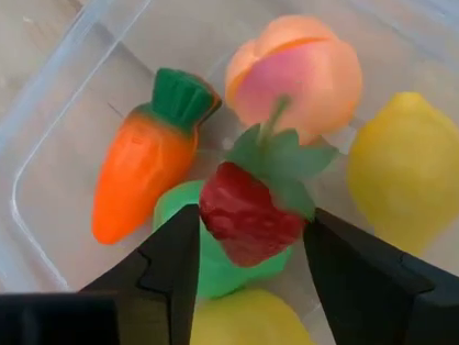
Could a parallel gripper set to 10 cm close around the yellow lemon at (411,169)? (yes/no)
Yes
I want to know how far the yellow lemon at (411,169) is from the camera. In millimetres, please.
Roughly 125 mm from the viewpoint.
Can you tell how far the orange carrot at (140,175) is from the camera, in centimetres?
It's 15.7 cm away.
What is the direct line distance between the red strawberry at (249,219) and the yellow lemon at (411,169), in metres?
Close to 0.070 m.
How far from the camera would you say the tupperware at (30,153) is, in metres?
Maybe 0.228 m.
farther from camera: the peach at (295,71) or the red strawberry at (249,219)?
It would be the peach.
